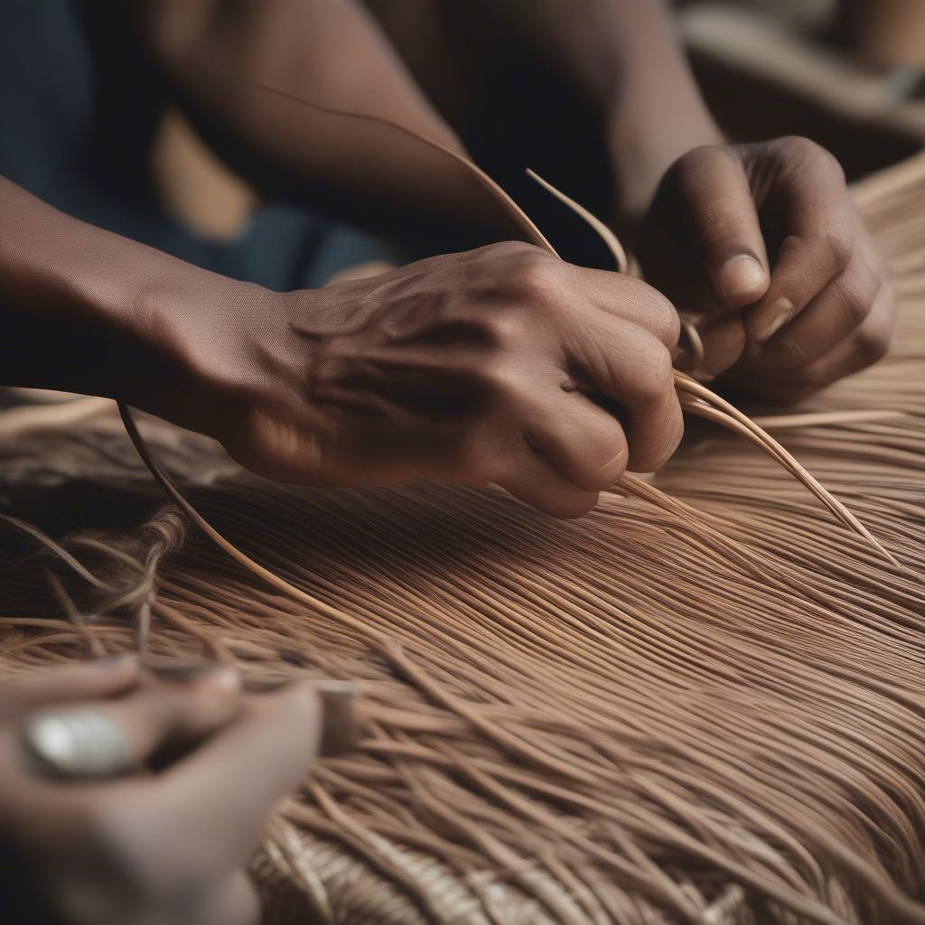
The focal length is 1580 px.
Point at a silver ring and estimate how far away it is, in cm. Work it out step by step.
Pixel: (77, 743)
Edge pixels: (23, 735), (130, 752)
Apparent size = √((130 − 23)² + (752 − 735)²) = 108 px
Physical size ≈ 2.0 cm
Depth = focal length × physical size / apparent size = 1580 × 2.0 / 108 = 29.3 cm
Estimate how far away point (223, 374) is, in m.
0.373
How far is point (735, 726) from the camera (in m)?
0.357
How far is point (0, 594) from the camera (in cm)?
39.4
